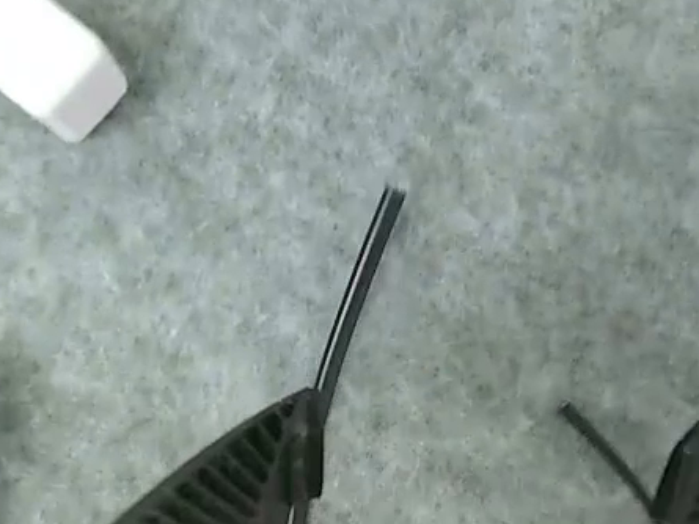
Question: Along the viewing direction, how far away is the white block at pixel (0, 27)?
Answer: That's 5.9in.

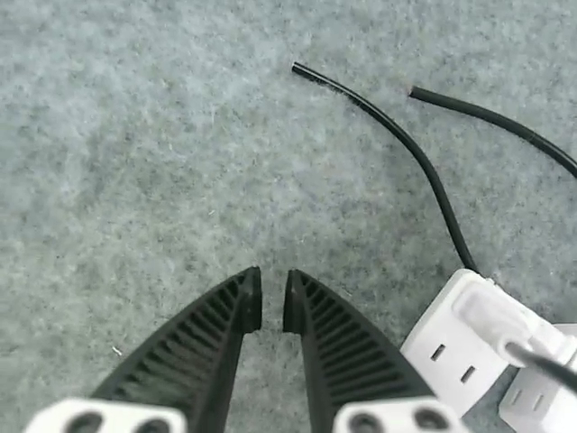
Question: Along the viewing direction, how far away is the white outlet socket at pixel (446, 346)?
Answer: That's 6.1in.

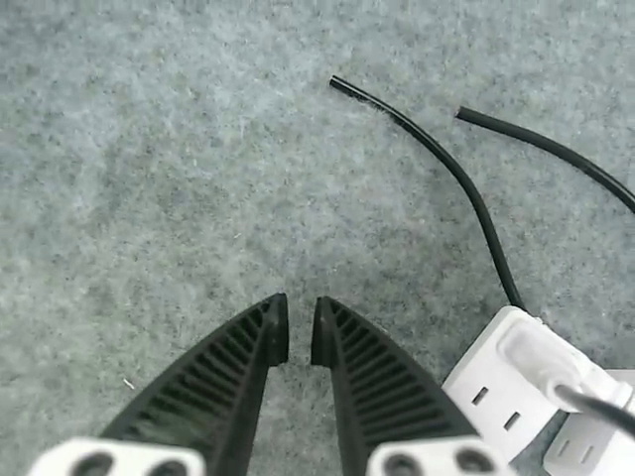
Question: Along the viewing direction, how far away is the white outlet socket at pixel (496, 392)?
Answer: That's 6.2in.

